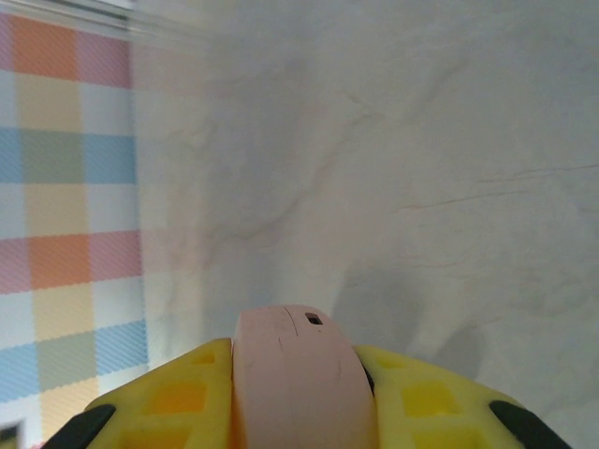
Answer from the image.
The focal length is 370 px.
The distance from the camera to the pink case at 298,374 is 0.069 metres.
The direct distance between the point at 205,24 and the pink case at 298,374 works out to 0.403 metres.
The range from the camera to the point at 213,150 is 0.384 metres.
